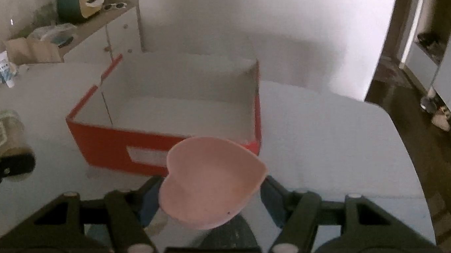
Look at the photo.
**Question:** Judging by the image, how wide do you think the pink heart-shaped dish is, in centimetres?
**Answer:** 5.5

**Question:** If I'm looking through this camera, how far away is the pink heart-shaped dish, in centimetres?
**Answer:** 14.4

